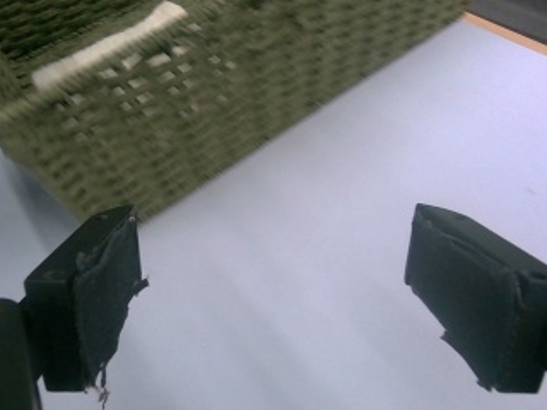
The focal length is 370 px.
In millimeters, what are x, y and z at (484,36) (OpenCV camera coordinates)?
(183, -147, 339)

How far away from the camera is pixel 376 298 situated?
0.219 metres

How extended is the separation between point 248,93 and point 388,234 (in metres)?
0.125

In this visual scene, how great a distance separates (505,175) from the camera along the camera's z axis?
26.0 cm

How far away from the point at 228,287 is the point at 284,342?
1.80 inches

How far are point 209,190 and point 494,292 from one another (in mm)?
211

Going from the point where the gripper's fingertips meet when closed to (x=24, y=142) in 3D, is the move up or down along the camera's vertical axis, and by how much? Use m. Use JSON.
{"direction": "up", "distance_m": 0.034}

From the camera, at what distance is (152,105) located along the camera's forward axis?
0.622ft

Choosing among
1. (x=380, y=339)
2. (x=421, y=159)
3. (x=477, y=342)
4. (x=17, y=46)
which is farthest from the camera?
(x=17, y=46)

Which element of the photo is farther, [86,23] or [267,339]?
[86,23]

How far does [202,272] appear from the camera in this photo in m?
0.230

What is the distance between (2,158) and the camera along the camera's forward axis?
11.33 inches

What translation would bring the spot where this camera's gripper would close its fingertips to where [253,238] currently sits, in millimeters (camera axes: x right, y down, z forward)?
(-12, 15, 128)

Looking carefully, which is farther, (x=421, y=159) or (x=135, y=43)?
(x=421, y=159)

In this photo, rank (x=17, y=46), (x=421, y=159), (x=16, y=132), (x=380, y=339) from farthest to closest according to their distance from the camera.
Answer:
1. (x=17, y=46)
2. (x=421, y=159)
3. (x=380, y=339)
4. (x=16, y=132)

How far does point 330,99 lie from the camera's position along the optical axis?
30.2 cm

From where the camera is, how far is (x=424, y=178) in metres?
0.261

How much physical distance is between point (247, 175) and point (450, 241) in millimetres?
196

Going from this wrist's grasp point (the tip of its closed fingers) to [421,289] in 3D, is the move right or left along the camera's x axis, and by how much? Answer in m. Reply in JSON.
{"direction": "right", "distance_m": 0.036}

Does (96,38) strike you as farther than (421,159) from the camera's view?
Yes

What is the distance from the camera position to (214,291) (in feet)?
0.733

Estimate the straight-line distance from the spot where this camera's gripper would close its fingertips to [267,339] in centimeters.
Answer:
11.8

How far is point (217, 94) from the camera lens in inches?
8.45

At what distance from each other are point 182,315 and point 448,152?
211 mm

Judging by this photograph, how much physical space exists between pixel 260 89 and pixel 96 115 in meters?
0.105

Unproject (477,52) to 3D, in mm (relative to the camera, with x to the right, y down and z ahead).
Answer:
(172, -130, 328)

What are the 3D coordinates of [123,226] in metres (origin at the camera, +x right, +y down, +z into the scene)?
(-0.035, 0.005, 0.085)
